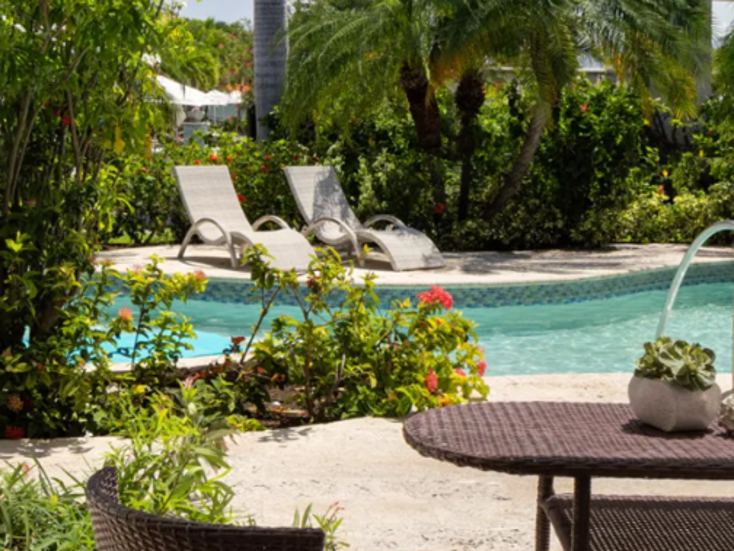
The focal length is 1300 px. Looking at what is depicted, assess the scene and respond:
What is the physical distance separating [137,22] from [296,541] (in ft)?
14.3

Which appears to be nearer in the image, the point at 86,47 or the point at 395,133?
the point at 86,47

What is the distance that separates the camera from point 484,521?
467 centimetres

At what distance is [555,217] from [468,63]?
2518mm

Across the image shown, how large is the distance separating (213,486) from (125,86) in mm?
2833

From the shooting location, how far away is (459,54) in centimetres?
1376

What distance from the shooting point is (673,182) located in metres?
17.0

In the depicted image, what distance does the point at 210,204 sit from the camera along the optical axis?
43.9ft

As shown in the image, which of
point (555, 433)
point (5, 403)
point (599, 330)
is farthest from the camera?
point (599, 330)

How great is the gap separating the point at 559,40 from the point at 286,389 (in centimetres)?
815

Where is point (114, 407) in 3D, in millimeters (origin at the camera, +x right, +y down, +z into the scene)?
(-1174, 611, 6058)

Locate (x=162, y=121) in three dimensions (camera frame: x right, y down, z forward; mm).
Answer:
(-975, -733, 6183)

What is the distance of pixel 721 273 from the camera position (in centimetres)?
1384

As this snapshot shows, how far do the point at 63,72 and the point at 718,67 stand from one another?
10.5 metres

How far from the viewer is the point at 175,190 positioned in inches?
608

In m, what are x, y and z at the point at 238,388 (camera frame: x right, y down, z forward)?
(-0.63, 0.55, 6.42)

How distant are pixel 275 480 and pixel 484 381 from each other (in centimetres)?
194

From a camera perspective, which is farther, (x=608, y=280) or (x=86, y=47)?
(x=608, y=280)

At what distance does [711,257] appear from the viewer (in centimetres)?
1446

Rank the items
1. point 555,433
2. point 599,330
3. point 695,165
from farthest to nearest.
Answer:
point 695,165, point 599,330, point 555,433

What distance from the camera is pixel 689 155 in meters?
16.9

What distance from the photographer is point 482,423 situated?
2.59m

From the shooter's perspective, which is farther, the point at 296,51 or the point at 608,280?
the point at 296,51
